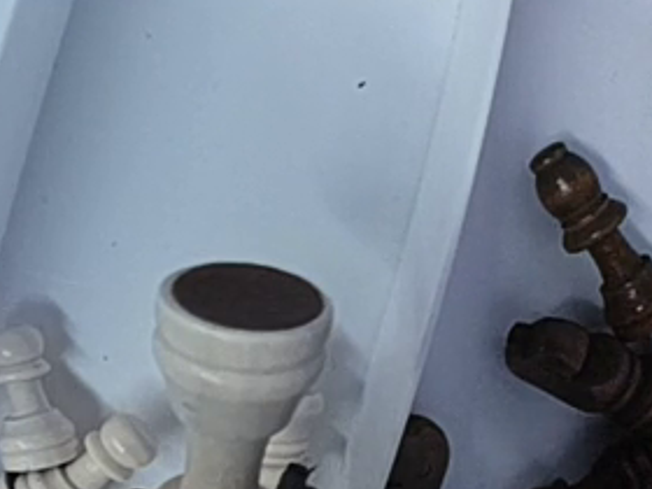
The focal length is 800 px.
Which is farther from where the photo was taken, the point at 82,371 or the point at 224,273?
the point at 82,371

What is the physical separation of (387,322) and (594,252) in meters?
0.044

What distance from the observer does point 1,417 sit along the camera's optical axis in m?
0.150

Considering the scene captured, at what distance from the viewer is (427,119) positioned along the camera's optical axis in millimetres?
160

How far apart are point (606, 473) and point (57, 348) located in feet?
0.381

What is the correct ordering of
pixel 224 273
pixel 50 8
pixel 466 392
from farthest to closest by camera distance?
pixel 466 392
pixel 50 8
pixel 224 273

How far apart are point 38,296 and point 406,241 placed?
0.074 metres

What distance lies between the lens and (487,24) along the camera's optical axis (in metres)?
0.138

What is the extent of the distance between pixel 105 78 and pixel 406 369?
81 millimetres

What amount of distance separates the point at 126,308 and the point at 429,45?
0.265 feet

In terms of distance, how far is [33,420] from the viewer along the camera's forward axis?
0.142 metres

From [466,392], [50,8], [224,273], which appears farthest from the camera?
[466,392]

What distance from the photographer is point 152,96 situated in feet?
0.502

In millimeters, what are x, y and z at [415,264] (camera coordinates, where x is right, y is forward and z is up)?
(17, 148, -4)

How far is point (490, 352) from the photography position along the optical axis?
162mm

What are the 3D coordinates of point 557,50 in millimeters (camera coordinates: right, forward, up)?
(50, 163, 40)

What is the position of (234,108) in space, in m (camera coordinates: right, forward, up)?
(-0.018, 0.155, 0.027)

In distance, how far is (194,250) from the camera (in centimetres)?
15.5

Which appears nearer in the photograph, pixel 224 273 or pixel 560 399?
pixel 224 273

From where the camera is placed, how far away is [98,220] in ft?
0.500

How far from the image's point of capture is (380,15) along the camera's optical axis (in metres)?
0.158

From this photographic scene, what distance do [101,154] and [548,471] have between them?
0.115 meters
